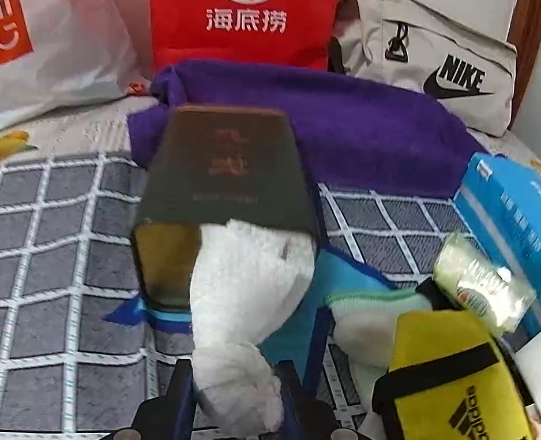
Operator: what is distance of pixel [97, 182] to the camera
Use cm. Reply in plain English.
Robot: Its depth is about 22.8cm.
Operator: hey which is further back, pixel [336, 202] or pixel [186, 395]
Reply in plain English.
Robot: Farther: pixel [336, 202]
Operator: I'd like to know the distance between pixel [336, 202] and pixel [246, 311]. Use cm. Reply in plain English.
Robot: About 15.8cm, straight-line.
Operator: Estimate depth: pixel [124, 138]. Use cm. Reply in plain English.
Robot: Maybe 31.1cm.
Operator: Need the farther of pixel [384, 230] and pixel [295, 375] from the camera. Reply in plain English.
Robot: I think pixel [384, 230].
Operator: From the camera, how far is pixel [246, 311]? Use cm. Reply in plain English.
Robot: Roughly 11.9cm.
